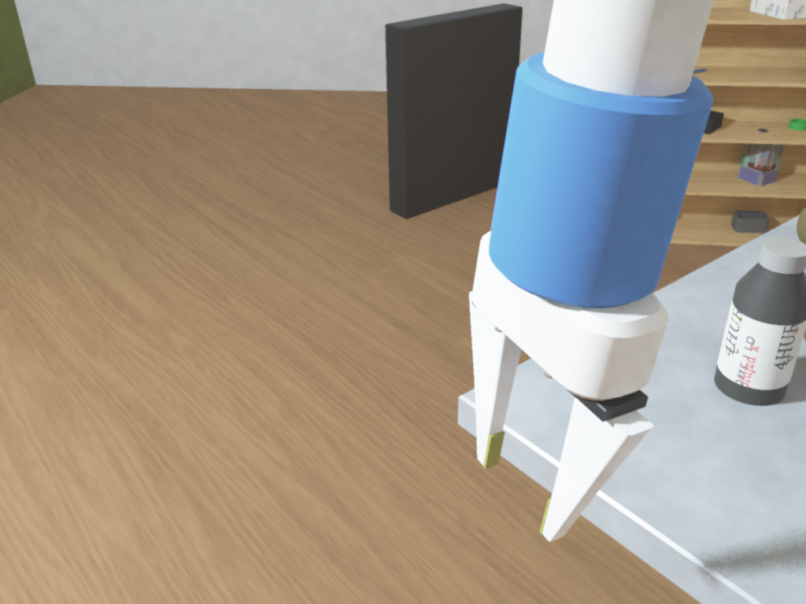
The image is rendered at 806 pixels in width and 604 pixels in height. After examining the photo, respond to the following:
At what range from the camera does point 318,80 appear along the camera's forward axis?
361.2cm

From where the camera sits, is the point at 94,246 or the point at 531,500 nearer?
the point at 531,500

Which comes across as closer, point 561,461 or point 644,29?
point 644,29

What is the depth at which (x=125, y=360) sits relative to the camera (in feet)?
5.743

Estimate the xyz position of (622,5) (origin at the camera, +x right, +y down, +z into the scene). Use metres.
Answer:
(0.065, -0.088, 0.230)

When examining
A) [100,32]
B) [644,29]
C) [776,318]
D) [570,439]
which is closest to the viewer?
[644,29]

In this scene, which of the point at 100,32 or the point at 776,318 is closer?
the point at 776,318

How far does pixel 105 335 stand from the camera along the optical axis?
6.042 feet

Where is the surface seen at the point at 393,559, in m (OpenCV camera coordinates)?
(-0.015, 0.418, 1.255)

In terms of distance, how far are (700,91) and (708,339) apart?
0.432 meters

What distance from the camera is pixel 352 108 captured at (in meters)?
3.380

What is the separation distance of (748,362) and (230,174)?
238.7 centimetres

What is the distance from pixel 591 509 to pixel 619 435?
0.777 feet

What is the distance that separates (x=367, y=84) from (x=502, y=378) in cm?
340.8

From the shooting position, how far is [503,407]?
36.9 centimetres

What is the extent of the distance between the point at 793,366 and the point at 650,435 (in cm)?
11.9

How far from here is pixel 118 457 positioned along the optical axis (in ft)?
4.837

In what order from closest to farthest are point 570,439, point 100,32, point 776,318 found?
point 570,439
point 776,318
point 100,32

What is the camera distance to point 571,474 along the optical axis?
322mm

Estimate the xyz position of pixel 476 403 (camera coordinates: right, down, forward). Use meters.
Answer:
(0.036, 0.050, 0.378)

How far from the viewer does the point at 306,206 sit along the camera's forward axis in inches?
97.47

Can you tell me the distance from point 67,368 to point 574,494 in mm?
1628

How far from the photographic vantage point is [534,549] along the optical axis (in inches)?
49.96
